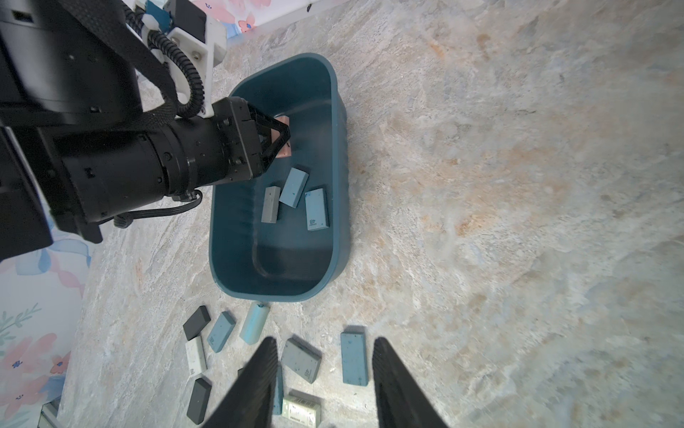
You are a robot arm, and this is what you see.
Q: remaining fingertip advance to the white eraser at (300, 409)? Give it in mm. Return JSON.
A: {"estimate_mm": 80}
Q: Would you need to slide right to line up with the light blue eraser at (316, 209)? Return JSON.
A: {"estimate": false}
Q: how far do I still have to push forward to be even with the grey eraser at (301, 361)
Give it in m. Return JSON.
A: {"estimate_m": 0.108}
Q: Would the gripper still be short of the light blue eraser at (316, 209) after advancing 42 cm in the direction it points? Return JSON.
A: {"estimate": false}
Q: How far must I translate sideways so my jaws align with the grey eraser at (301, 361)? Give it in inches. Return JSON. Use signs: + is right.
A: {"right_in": -1.1}
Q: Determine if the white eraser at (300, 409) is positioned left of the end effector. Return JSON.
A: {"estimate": true}
